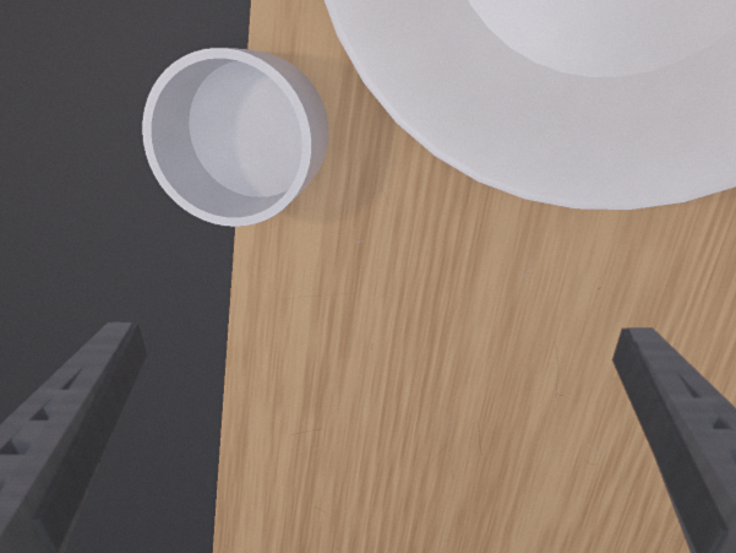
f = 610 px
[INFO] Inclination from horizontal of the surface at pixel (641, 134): 25 degrees
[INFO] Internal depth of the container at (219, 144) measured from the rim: 3.1 cm
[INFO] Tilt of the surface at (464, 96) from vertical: 65 degrees
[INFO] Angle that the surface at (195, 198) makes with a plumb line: 1 degree
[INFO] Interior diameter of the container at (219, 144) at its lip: 5.7 cm
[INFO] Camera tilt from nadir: 22 degrees
